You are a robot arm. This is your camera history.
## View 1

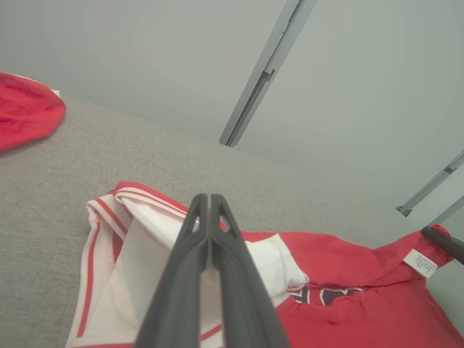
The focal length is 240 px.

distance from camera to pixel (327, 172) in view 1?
98.4cm
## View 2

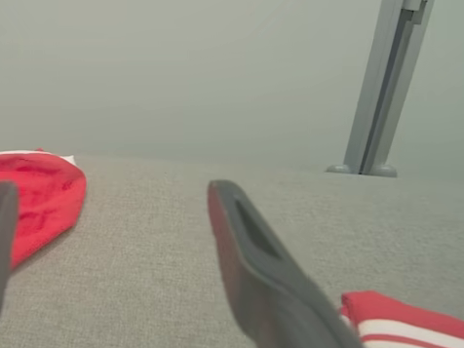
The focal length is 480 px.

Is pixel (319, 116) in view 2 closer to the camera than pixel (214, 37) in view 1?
no
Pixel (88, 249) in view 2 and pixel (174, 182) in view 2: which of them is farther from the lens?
pixel (174, 182) in view 2
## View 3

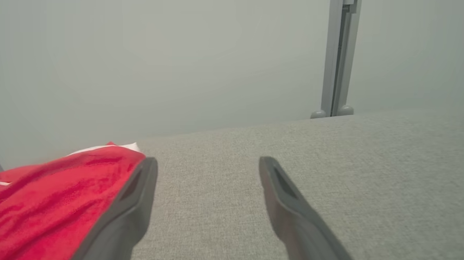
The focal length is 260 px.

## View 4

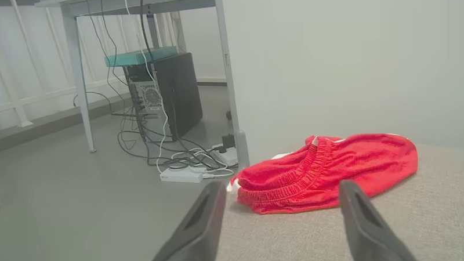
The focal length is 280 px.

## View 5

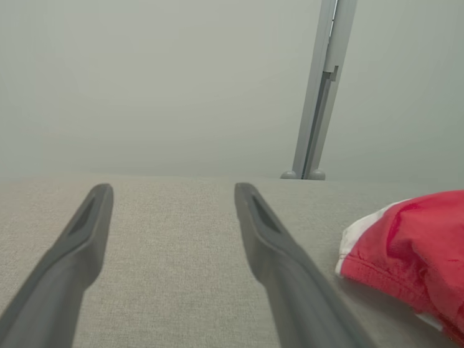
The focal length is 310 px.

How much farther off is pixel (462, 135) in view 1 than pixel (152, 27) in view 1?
44.8cm
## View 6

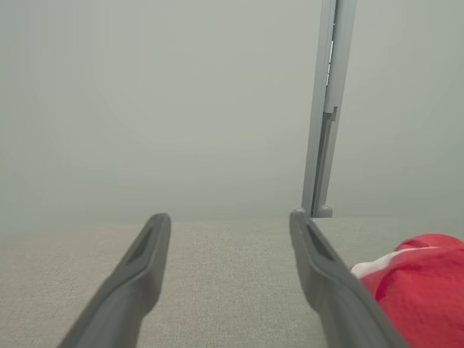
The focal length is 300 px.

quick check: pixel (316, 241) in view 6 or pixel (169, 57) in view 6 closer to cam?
pixel (316, 241) in view 6
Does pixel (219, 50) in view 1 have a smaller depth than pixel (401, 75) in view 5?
yes
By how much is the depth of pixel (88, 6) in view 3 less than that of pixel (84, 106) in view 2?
21.5cm
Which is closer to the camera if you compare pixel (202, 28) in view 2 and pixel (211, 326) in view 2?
pixel (211, 326) in view 2
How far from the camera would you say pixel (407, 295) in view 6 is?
18.5cm
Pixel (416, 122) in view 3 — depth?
33.9cm
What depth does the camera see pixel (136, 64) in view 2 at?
73.4cm
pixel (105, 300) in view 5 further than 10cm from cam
yes
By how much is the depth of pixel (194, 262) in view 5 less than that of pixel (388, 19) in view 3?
32.6cm
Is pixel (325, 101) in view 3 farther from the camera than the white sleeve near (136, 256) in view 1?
yes
